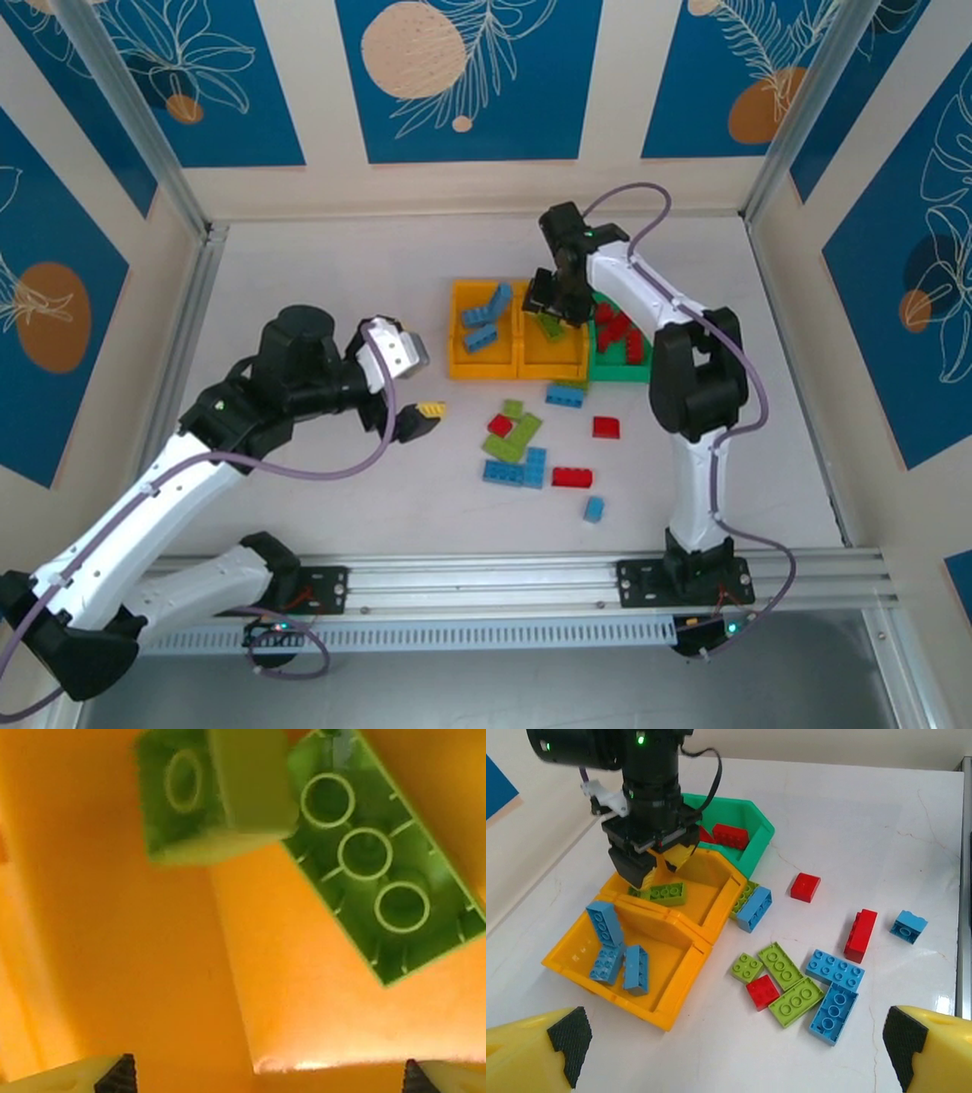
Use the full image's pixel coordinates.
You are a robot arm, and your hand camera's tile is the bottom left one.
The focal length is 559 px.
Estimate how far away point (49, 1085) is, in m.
0.08
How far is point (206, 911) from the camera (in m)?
0.16
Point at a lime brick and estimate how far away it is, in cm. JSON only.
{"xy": [212, 771], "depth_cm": 10.8}
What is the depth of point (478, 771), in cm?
14.3
